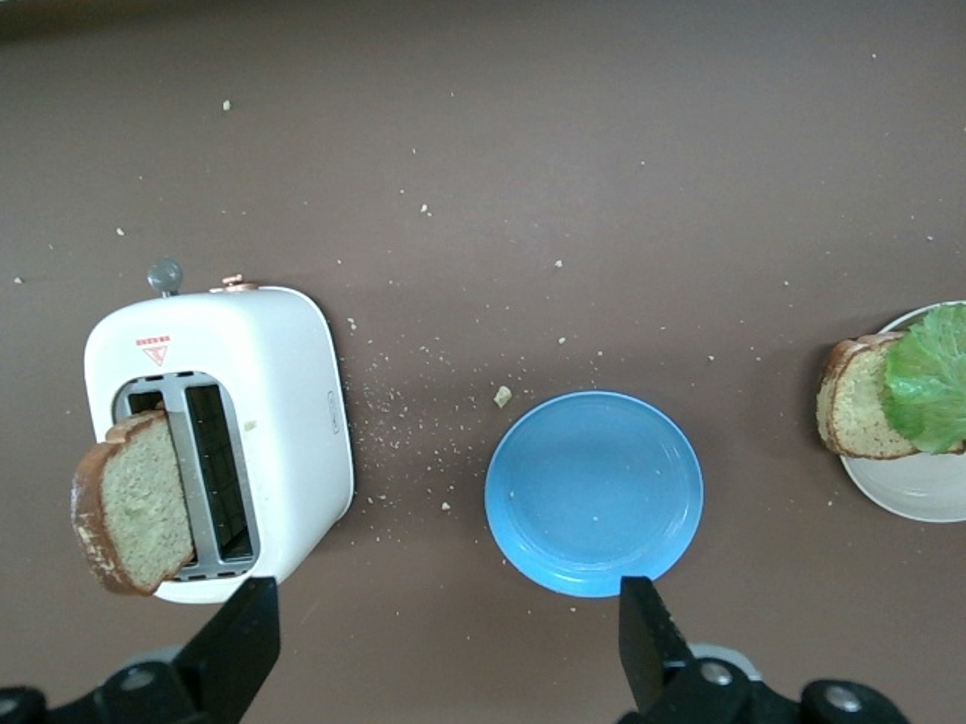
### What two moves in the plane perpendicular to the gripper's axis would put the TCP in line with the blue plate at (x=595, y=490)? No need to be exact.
To center the blue plate at (x=595, y=490) on the tool axis, the gripper moves 111mm to the right and 87mm down.

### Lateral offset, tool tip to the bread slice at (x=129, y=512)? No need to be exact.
The off-center distance of the bread slice at (x=129, y=512) from the gripper centerline is 211mm to the left.

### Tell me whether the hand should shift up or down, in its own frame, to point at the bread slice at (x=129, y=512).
For pointing at the bread slice at (x=129, y=512), the required vertical shift in the gripper's frame is down.

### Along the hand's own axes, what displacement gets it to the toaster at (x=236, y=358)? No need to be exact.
For the jaws to reach the toaster, they need to travel 158mm to the left, 49mm up and 230mm forward.

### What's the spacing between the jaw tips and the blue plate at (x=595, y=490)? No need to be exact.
The blue plate is located 405mm from the end effector's fingertips.

